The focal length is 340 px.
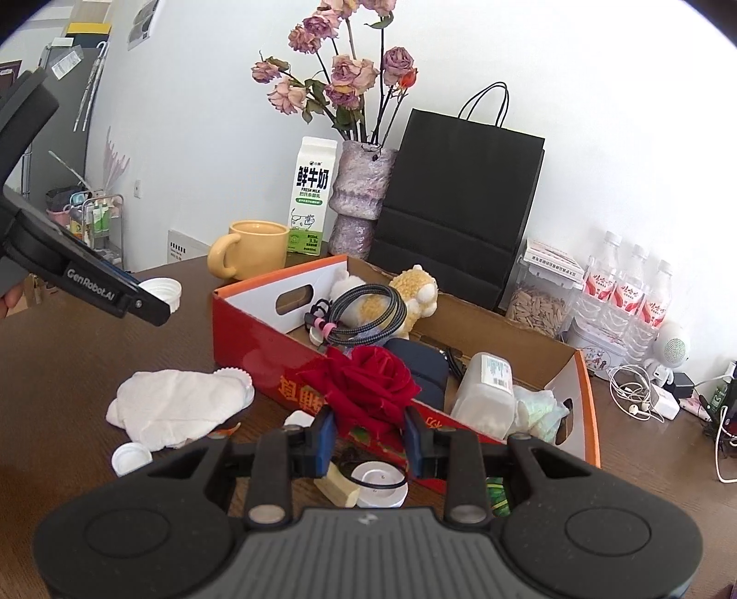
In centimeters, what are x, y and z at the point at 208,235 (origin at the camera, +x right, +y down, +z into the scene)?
(-55.2, -33.6, 105.9)

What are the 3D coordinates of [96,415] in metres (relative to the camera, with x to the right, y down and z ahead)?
(-0.218, 0.066, 0.204)

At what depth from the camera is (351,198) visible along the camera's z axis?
0.617 metres

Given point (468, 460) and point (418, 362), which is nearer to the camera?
point (468, 460)

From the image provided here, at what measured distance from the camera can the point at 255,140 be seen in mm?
846

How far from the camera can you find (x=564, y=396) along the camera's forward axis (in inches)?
12.25

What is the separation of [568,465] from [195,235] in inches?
50.84

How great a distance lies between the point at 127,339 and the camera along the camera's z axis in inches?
11.73

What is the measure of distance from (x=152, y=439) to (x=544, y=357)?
406 mm

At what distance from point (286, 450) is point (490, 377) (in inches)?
8.38

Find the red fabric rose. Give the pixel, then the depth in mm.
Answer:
(369, 383), 138 mm

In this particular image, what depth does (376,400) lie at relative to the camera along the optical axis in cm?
13.5

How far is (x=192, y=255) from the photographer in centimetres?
112.3

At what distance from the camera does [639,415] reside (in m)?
0.388

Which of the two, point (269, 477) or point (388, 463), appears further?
point (388, 463)

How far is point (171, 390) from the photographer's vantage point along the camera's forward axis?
0.775ft

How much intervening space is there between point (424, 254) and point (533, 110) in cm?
37.0

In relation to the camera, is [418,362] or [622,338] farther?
[622,338]
